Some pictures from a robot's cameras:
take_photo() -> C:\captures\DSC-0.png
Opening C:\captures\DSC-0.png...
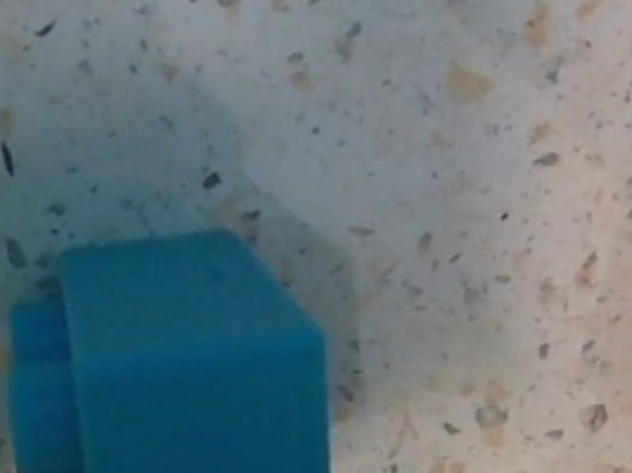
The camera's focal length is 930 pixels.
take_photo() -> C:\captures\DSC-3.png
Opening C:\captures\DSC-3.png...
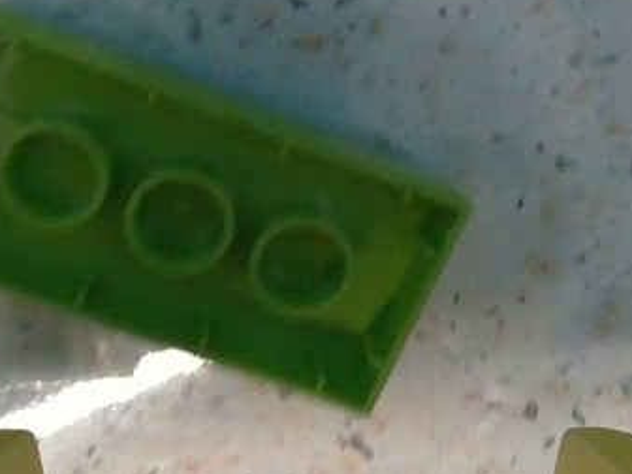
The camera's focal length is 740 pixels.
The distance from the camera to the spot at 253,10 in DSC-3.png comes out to 9.1 centimeters.
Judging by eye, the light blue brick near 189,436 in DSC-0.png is 6.9 centimeters from the camera.
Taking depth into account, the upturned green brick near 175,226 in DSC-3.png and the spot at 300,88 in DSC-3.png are 2.4 centimeters apart.
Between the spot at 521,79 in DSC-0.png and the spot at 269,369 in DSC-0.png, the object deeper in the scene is the spot at 521,79 in DSC-0.png.
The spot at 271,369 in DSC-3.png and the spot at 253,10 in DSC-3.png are 4.6 centimeters apart.
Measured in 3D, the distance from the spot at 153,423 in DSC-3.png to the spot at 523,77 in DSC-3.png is 7.3 centimeters.
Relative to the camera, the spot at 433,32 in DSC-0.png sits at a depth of 10.0 centimeters.
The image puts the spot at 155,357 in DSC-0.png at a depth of 6.8 centimeters.
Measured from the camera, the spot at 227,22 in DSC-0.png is 9.3 centimeters away.
